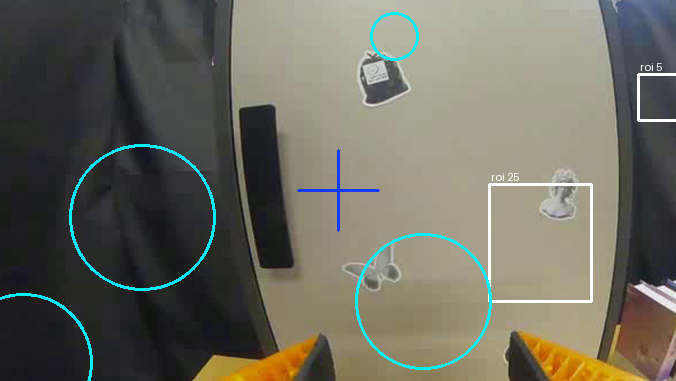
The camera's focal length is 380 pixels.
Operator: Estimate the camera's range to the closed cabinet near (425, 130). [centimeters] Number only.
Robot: 30.4
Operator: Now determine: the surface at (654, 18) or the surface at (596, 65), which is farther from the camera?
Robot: surface at (654, 18)
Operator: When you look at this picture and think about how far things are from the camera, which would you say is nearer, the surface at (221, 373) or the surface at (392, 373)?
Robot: surface at (392, 373)
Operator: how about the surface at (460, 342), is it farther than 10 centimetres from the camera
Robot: Yes.
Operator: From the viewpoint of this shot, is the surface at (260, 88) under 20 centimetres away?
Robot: No.
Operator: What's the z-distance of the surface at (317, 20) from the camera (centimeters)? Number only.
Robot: 30.1
